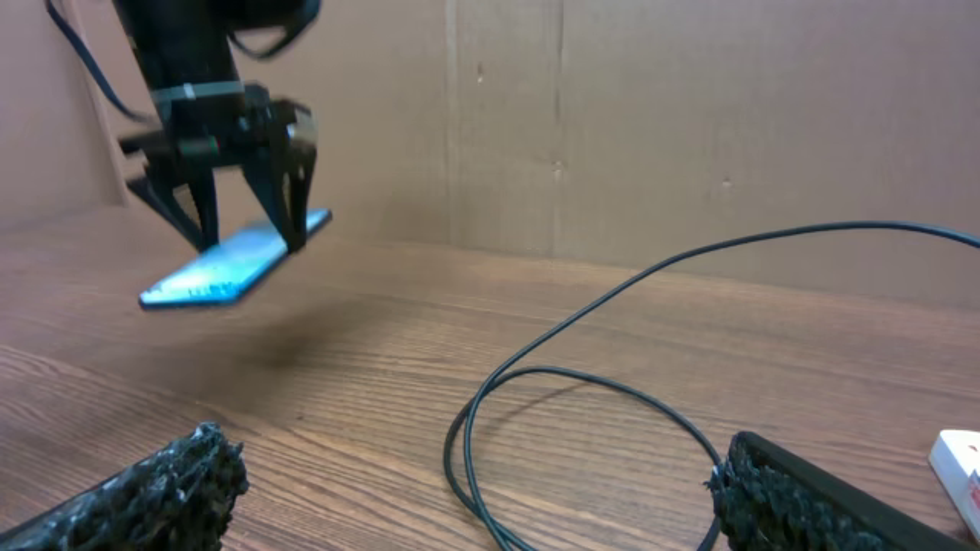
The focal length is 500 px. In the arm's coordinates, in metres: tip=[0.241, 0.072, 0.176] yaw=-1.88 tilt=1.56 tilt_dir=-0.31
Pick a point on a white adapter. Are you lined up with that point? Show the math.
White adapter: pixel (954, 458)
Going straight down, the gripper lands: below the image
Gap right in the image: about 0.282 m
Gap up in the image: about 0.154 m
Image right, in the arm's axes = (cos(yaw), sin(yaw)) = (cos(-1.88), sin(-1.88)) = (-0.304, -0.953)
Image up, in the arm's axes = (-sin(yaw), cos(yaw)) = (0.953, -0.304)
Move = gap right * image right + gap up * image up = 0.282 * (-0.304, -0.953) + 0.154 * (0.953, -0.304) = (0.061, -0.316) m
New position = tip + move = (0.241, 0.072) + (0.061, -0.316) = (0.302, -0.244) m
Length of the move = sqrt(0.061^2 + (-0.316)^2) = 0.322 m
Lined up (within 0.02 m)? 0.322 >= 0.02, so no
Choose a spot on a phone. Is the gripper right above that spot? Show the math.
Phone: pixel (216, 280)
Going straight down, the gripper lands: below the image
Gap right in the image: about -0.180 m
Gap up in the image: about 0.223 m
Image right, in the arm's axes = (cos(yaw), sin(yaw)) = (cos(-1.88), sin(-1.88)) = (-0.304, -0.953)
Image up, in the arm's axes = (-sin(yaw), cos(yaw)) = (0.953, -0.304)
Move = gap right * image right + gap up * image up = -0.180 * (-0.304, -0.953) + 0.223 * (0.953, -0.304) = (0.267, 0.104) m
New position = tip + move = (0.241, 0.072) + (0.267, 0.104) = (0.508, 0.176) m
Length of the move = sqrt(0.267^2 + 0.104^2) = 0.287 m
Lined up (within 0.02 m)? 0.287 >= 0.02, so no
